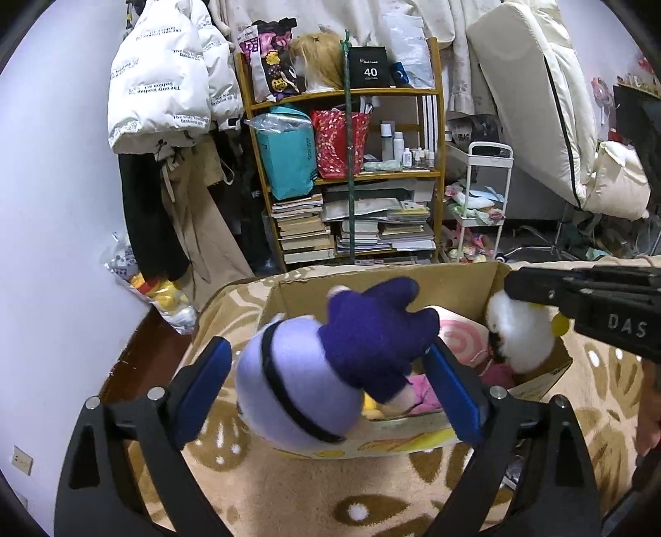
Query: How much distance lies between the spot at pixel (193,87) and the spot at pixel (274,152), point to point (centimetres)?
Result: About 36.0 centimetres
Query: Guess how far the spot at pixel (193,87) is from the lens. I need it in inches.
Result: About 17.5 inches
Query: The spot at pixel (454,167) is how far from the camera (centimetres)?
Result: About 86.5 centimetres
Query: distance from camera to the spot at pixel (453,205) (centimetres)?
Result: About 87.2 centimetres
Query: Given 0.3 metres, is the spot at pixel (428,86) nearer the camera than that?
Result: No
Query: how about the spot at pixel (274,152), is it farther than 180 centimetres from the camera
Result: No
